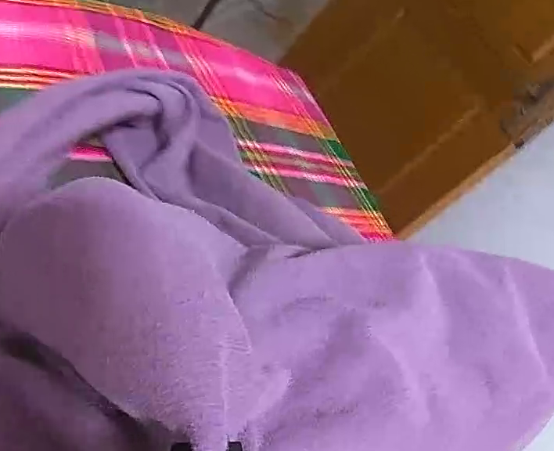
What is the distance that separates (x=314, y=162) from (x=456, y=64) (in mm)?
887

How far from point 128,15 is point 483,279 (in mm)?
441

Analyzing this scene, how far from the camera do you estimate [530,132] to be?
959 mm

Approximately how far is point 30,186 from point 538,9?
1.227 m

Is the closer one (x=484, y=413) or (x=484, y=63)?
(x=484, y=413)

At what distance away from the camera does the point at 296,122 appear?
540 mm

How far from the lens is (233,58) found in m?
0.554

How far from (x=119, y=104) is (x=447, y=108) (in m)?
1.062

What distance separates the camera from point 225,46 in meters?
0.568

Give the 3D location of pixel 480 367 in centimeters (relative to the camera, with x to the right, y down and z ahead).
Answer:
(8.9, 5.6, 18.7)

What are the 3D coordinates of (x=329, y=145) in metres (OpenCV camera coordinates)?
(0.063, -0.096, 0.561)

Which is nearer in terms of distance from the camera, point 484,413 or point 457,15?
point 484,413

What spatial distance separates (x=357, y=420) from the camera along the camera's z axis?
150 mm

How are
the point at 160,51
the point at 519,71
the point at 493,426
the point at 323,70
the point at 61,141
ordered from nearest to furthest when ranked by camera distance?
1. the point at 493,426
2. the point at 61,141
3. the point at 160,51
4. the point at 519,71
5. the point at 323,70

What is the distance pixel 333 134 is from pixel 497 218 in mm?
854

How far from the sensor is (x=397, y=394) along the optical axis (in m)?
0.159

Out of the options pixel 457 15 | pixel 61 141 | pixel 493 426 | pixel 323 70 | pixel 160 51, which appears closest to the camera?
pixel 493 426

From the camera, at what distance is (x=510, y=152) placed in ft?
3.275

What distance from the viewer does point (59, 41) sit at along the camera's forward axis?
1.189 ft

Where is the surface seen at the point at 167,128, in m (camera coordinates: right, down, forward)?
(-0.069, -0.065, 0.306)

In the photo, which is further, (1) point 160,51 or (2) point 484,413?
(1) point 160,51

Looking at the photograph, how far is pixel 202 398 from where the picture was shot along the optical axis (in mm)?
109

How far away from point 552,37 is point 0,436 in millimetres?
1229
